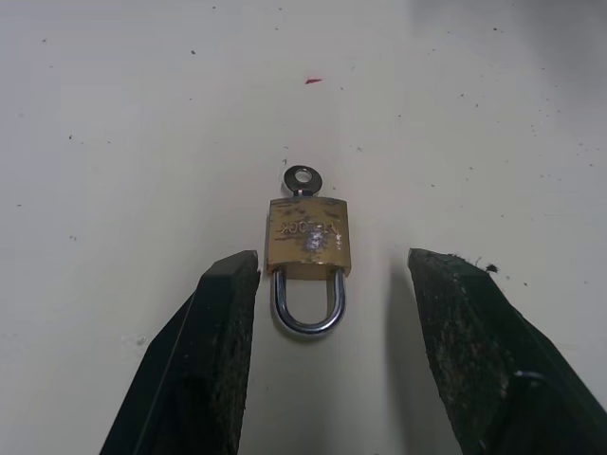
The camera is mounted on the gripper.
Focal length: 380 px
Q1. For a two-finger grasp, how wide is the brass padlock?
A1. About 0.022m.

